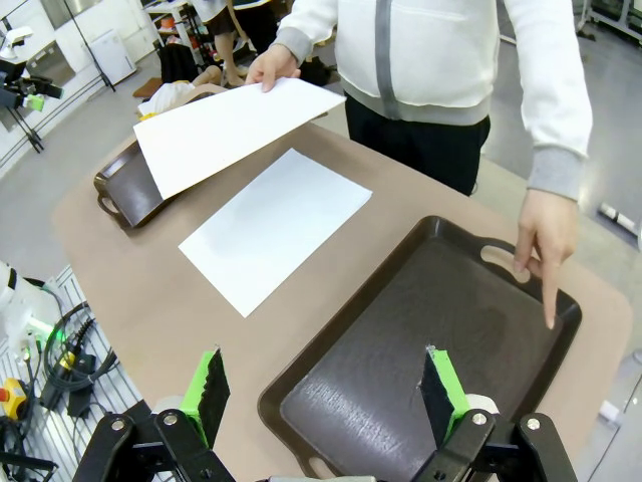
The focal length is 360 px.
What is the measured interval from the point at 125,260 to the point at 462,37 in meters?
0.747

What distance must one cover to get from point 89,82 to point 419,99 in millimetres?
4147

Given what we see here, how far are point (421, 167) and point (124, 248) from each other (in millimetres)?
687

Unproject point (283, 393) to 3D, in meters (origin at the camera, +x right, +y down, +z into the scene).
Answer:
(-0.053, 0.184, 0.449)

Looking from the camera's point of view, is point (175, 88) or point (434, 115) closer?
point (434, 115)

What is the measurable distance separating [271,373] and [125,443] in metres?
0.417

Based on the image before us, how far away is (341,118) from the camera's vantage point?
2159 millimetres

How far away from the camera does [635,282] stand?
1273 millimetres

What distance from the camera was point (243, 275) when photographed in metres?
0.573

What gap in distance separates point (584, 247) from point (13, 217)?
13.746ft

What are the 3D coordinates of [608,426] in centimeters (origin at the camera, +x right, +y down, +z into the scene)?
(119.4, 72.9, 104.3)

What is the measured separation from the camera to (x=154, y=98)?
2.284 meters

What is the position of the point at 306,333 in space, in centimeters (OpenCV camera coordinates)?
(-2.5, 11.5, 50.2)

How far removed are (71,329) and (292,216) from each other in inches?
25.18

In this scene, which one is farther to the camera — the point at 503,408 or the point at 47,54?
the point at 47,54

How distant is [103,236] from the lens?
687 mm

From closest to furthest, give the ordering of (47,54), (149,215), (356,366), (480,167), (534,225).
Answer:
(534,225)
(356,366)
(149,215)
(480,167)
(47,54)

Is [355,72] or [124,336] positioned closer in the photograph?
[124,336]

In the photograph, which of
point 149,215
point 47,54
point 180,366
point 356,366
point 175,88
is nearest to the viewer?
point 356,366

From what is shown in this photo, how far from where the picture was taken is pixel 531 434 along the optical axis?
0.251 feet

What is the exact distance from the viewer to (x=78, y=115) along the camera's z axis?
10.220 feet

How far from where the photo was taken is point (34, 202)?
94.74 inches

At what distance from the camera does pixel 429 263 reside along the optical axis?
0.525 metres
